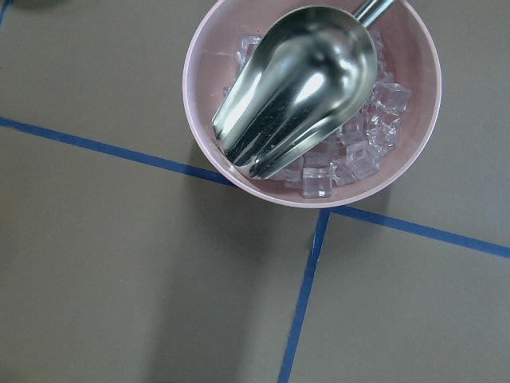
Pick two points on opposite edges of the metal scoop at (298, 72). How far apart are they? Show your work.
Real span ≈ 9.6 cm
Endpoints: (258, 46), (356, 111)
Span in pixels = sqrt((356 - 258)^2 + (111 - 46)^2) = 118 px
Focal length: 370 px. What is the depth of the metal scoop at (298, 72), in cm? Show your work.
Distance = focal length * real span / span in pixels = 370 * 9.6 / 118 = 30.1 cm
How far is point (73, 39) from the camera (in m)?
0.405
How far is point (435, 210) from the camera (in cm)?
36.2
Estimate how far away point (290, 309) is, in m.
0.357
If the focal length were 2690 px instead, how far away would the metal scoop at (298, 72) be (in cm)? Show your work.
Distance = focal length * real span / span in pixels = 2690 * 9.6 / 118 = 218.8 cm
